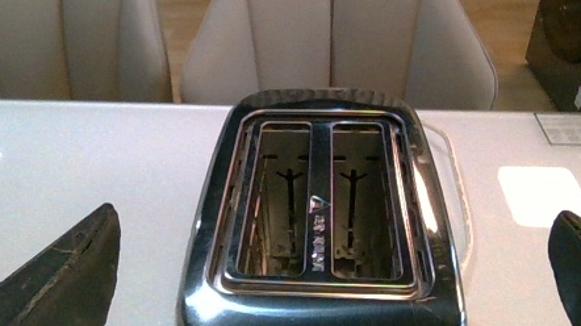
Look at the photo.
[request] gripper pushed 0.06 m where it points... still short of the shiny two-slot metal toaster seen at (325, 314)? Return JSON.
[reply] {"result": true}
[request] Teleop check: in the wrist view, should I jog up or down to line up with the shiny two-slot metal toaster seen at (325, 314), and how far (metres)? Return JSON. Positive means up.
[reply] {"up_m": -0.149}
